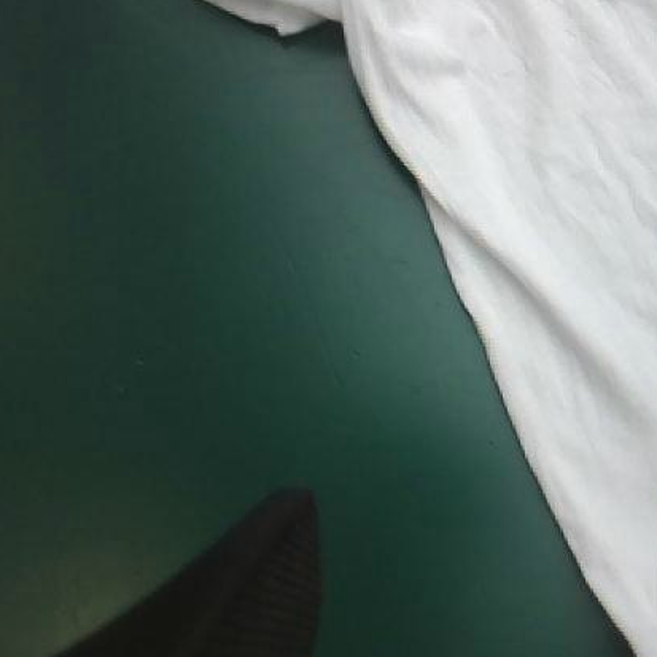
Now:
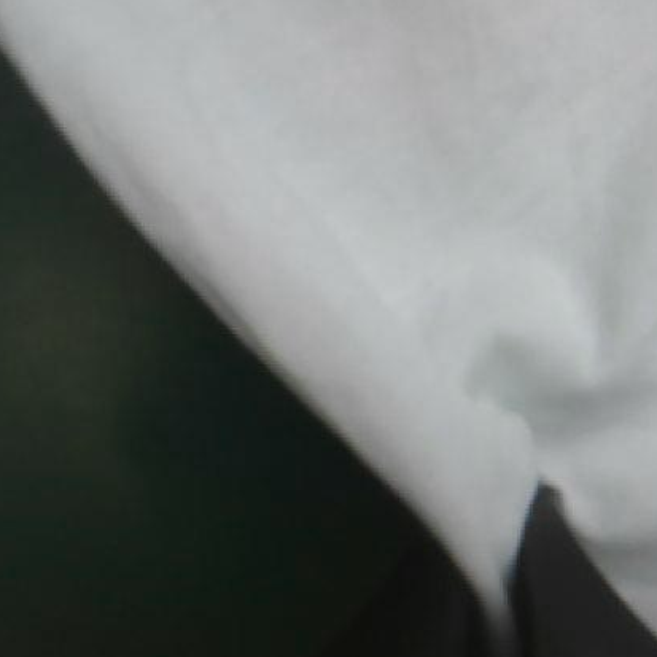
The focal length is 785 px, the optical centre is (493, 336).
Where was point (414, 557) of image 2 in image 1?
on the gripper
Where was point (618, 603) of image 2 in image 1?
on the gripper
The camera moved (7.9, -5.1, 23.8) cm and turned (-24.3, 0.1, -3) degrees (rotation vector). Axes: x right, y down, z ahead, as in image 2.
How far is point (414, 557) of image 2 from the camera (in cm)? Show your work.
Same point in image 1: it moves with the camera, so can't triangulate
Depth by eye: about 9.3 cm
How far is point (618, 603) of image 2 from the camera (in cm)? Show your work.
Same point in image 1: it moves with the camera, so can't triangulate
Depth by eye: about 8.4 cm
